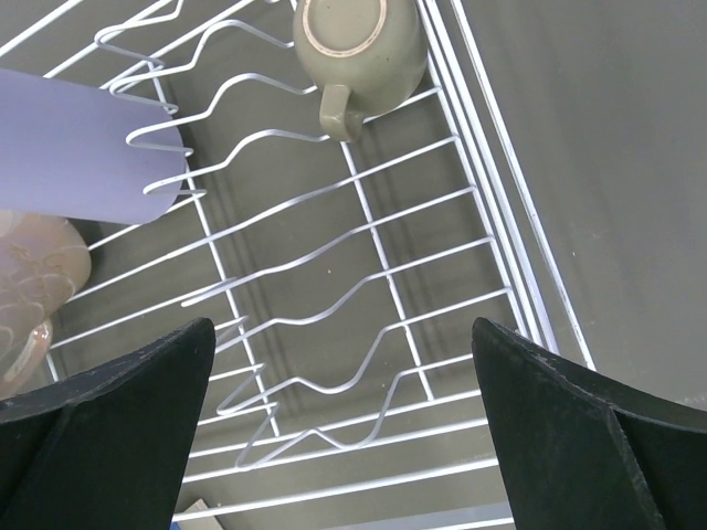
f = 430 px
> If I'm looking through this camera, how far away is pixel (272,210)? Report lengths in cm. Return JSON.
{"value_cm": 24.4}
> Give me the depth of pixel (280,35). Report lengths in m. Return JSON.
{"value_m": 0.288}
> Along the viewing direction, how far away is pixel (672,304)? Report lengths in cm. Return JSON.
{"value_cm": 23.2}
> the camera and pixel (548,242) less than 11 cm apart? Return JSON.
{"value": false}
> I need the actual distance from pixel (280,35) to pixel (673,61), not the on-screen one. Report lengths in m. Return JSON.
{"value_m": 0.231}
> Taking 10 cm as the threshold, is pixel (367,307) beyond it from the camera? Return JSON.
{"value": true}
